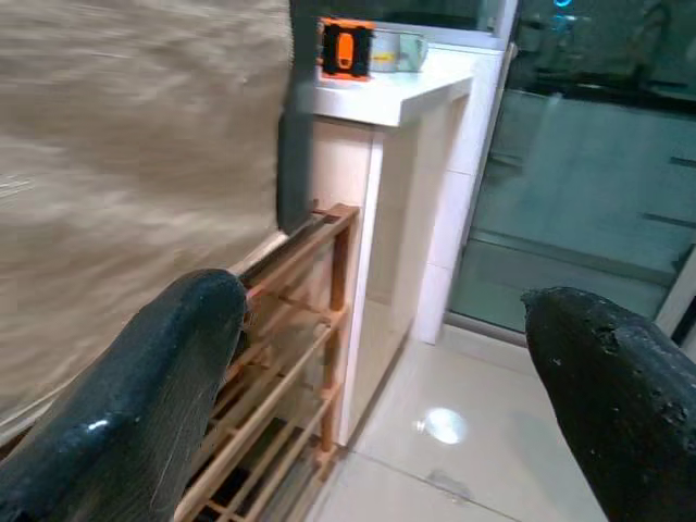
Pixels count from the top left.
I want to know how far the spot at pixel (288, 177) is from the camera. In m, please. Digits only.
0.448
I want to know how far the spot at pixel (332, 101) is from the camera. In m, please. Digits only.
0.583
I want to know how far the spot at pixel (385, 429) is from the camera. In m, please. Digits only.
1.029
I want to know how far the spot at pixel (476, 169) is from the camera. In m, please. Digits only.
1.040
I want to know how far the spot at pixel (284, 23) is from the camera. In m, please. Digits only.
0.358
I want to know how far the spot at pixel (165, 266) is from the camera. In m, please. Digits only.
0.306
